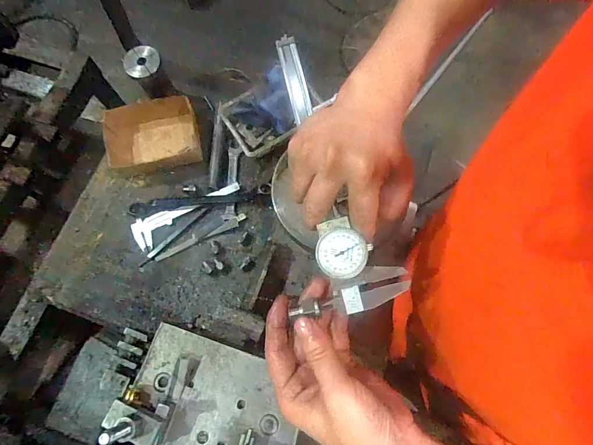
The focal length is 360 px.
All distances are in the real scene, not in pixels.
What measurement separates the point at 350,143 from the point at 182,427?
32.4cm

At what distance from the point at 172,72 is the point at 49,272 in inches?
17.28

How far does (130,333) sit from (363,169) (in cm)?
33.7

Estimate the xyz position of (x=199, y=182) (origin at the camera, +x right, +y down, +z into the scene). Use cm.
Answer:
(-18.0, -7.4, 65.7)

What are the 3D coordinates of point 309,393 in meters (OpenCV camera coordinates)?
(0.009, 0.117, 0.244)

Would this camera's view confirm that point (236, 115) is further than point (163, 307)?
Yes

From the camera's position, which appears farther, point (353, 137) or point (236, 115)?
point (236, 115)

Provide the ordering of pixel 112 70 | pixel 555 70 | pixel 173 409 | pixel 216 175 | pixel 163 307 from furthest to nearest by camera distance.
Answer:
pixel 112 70, pixel 216 175, pixel 163 307, pixel 173 409, pixel 555 70

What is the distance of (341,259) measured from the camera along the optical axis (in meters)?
0.261

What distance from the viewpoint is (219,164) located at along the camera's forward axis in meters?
0.665

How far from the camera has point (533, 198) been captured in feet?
0.725

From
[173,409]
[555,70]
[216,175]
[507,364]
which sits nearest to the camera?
[555,70]

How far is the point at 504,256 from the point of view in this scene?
0.240 meters

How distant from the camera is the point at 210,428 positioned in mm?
359

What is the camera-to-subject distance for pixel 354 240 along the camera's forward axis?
0.263 metres

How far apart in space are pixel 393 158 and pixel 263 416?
0.287m

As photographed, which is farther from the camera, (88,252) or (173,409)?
(88,252)

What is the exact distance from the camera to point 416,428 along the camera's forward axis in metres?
0.246

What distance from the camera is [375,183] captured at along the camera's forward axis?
0.754ft

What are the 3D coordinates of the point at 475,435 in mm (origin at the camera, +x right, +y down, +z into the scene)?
(221, 262, 438)

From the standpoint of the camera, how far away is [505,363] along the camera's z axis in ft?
0.834

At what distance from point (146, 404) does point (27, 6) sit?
0.836 m

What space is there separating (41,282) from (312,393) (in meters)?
0.580
